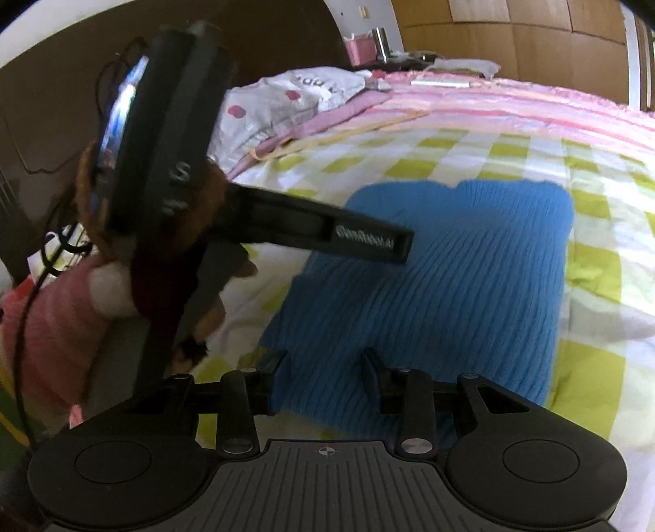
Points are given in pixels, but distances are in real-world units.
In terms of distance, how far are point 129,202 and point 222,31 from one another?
3.603 ft

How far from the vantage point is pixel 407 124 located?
1.806 feet

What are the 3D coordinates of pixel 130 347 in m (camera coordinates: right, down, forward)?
(-0.098, 0.032, 0.127)

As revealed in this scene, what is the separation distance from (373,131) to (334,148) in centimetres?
12.5

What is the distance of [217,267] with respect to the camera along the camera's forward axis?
143 millimetres

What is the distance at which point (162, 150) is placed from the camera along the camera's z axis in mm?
88

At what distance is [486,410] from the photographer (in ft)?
0.217

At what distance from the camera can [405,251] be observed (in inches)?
6.05

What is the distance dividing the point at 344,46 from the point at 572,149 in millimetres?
1266

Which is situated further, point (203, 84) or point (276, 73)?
point (276, 73)

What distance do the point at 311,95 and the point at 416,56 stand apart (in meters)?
1.038

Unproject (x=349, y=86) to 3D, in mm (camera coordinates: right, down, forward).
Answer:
(59, -524, 692)

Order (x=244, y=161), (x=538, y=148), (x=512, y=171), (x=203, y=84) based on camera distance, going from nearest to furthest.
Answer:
(x=203, y=84), (x=512, y=171), (x=538, y=148), (x=244, y=161)

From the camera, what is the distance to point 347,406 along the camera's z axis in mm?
121

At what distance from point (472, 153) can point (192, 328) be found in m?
0.398

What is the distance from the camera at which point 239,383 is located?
0.084 m

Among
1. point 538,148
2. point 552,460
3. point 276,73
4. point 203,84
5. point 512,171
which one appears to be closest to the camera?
point 552,460

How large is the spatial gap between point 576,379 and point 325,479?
0.170 meters

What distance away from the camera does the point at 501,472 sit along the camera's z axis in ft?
0.146

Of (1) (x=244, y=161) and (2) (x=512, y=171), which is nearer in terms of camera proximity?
(2) (x=512, y=171)

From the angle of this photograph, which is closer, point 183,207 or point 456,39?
point 183,207

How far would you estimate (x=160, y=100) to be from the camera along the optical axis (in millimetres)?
81

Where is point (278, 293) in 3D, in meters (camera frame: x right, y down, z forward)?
(-0.041, 0.008, 0.256)
